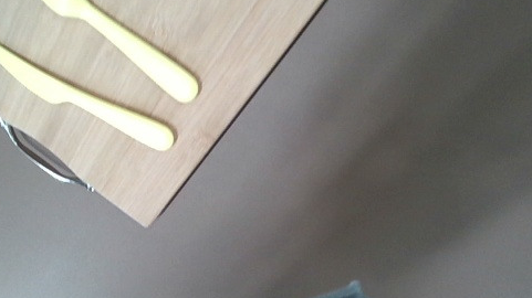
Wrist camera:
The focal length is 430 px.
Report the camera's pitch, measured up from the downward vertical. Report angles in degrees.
22

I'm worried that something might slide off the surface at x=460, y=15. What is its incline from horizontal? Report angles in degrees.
0

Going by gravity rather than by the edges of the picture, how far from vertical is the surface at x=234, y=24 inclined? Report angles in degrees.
88

